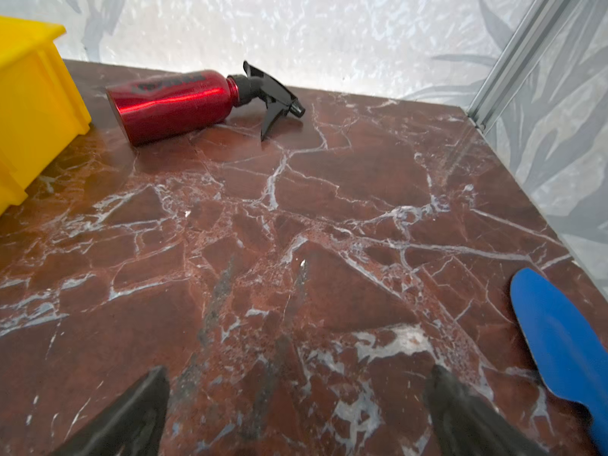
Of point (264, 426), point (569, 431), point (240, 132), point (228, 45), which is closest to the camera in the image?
point (264, 426)

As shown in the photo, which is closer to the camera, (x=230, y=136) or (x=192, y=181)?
(x=192, y=181)

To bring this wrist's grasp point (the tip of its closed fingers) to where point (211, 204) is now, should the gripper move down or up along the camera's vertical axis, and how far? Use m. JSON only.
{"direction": "up", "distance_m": 0.070}

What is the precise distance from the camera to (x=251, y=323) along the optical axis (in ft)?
0.538

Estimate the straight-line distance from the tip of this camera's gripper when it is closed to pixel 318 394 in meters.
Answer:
0.065

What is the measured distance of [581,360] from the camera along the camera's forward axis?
6.82 inches

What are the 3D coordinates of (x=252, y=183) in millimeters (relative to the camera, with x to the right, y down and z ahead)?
(-49, -39, 241)

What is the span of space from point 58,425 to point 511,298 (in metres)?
0.289

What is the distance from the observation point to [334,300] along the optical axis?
182 millimetres

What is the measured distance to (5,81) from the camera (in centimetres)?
16.8

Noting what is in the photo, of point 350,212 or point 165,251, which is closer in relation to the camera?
point 165,251

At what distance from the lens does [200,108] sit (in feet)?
0.836

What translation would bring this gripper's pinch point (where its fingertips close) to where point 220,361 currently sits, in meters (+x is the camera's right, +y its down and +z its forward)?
(-0.045, 0.022, 0.055)

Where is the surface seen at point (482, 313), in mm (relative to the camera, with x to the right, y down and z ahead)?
(131, 59, 193)

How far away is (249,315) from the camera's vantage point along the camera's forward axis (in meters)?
0.167

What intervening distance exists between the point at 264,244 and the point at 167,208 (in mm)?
87

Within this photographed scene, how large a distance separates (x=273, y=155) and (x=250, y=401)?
0.207m

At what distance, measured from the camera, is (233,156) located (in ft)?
0.851

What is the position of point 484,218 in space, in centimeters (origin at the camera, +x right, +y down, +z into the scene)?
(17.5, -0.8, 25.7)

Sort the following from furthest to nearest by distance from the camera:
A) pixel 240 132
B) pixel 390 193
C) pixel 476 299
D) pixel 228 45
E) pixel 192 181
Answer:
pixel 228 45 → pixel 240 132 → pixel 390 193 → pixel 192 181 → pixel 476 299

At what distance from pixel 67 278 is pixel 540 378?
31.4cm

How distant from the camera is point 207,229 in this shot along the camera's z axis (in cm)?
20.3

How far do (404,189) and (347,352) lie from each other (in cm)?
16.9

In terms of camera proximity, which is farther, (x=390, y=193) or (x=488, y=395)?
(x=390, y=193)

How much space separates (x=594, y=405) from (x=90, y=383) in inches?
11.30

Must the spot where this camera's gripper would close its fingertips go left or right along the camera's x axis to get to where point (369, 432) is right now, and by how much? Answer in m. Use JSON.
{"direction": "right", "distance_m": 0.040}

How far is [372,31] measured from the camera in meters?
0.365
